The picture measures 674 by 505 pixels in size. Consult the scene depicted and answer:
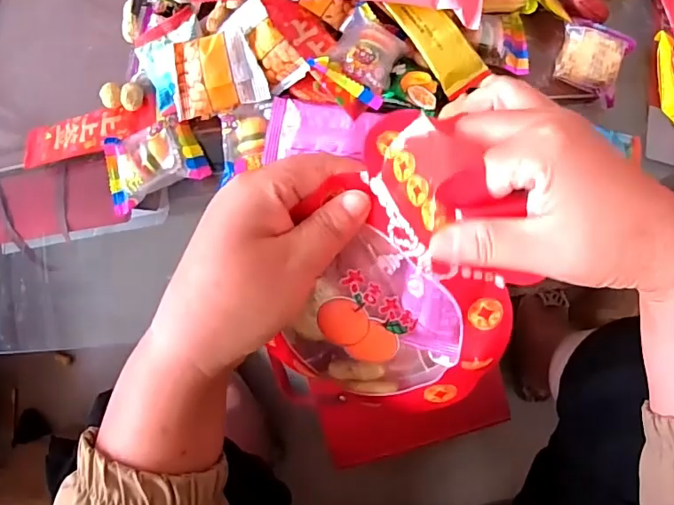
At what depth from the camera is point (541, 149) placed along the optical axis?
0.729ft

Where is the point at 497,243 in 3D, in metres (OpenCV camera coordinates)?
(0.072, -0.004, 0.239)

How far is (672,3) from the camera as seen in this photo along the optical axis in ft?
1.122

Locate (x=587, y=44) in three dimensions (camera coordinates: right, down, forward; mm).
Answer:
(165, -142, 323)

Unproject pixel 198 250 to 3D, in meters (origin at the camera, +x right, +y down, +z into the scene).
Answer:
(-0.066, 0.000, 0.255)

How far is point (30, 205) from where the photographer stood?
591 millimetres

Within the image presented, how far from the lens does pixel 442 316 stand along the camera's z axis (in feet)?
0.961

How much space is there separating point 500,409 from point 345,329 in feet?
0.954

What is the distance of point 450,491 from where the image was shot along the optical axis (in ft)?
2.614

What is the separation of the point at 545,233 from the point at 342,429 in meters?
0.346

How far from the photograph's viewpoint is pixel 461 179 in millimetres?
243

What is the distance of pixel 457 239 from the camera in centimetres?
24.6

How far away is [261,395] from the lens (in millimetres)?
804

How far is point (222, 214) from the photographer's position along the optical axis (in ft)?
0.847
